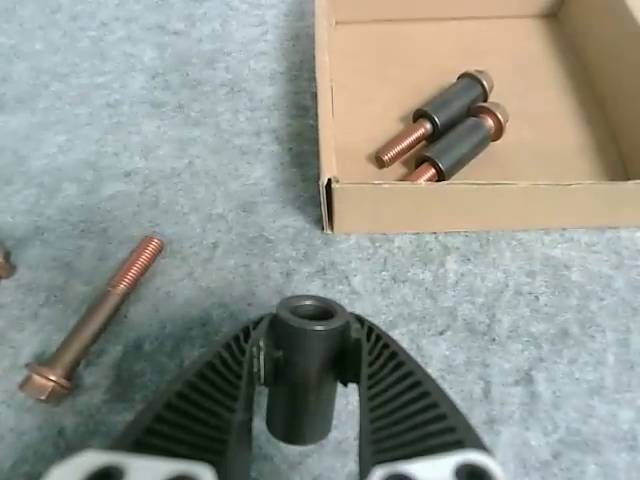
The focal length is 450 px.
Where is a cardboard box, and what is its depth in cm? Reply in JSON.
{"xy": [481, 204], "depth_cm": 17.9}
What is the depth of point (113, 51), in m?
0.261
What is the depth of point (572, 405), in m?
0.162
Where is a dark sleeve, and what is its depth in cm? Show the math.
Pixel: (304, 370)
Edges: (305, 445), (311, 295)
Apparent span = sqrt((311 - 305)**2 + (445 - 295)**2) = 150 px
Physical span ~ 4.1 cm
Distance = focal length * physical span / apparent span = 450 * 4.1 / 150 = 12.3 cm
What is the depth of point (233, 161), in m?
0.220
